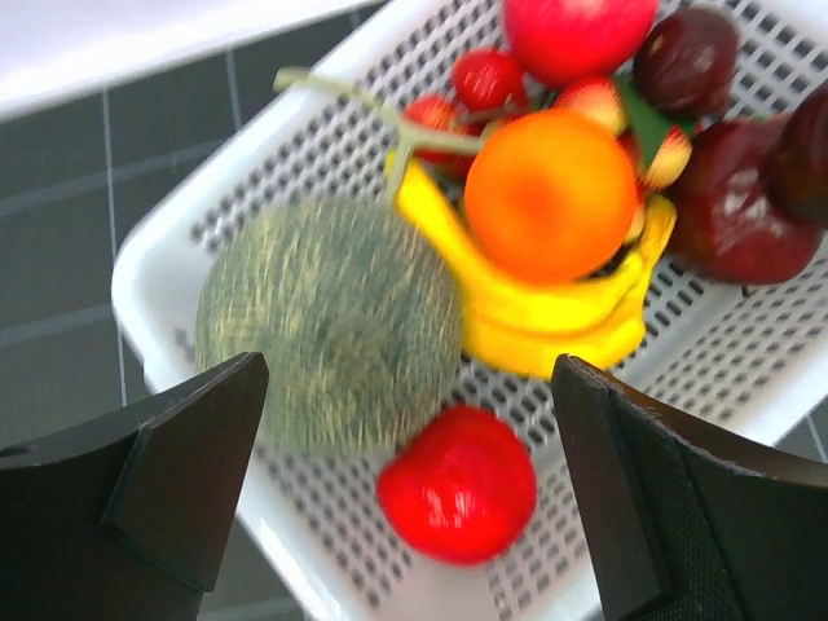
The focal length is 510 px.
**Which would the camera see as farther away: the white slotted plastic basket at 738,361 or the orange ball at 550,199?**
Probably the white slotted plastic basket.

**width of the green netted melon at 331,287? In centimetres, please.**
Best guess: 10.8cm.

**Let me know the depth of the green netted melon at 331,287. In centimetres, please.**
Looks like 18.2cm.

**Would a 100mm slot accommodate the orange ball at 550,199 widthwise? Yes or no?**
Yes.

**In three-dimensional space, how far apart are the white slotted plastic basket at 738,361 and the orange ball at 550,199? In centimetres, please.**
Straight line: 12.7cm.

